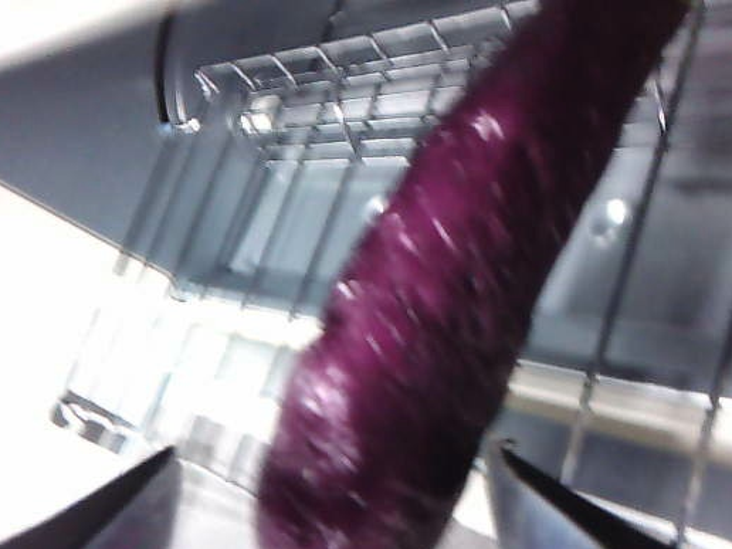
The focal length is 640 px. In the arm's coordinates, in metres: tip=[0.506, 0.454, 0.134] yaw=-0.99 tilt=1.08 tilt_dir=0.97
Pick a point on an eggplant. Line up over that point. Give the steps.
Eggplant: at (441, 326)
Spot straight below the gripper: (338, 461)
Offset right in the picture ≈ 0.035 m
Offset up in the picture ≈ 0.011 m
Picture right, in the arm's axes = (cos(yaw), sin(yaw)) = (cos(-0.99), sin(-0.99)) = (0.549, -0.836)
Picture up, in the arm's axes = (-sin(yaw), cos(yaw)) = (0.836, 0.549)
Move = offset right × picture right + offset up × picture up = 0.035 × (0.549, -0.836) + 0.011 × (0.836, 0.549) = (0.028, -0.023) m
New position = tip + move = (0.506, 0.454) + (0.028, -0.023) = (0.534, 0.431) m
Length of the move = √(0.028² + (-0.023)²) = 0.036 m
Already lined up (within 0.02 m)? 0.036 ≥ 0.02, so no
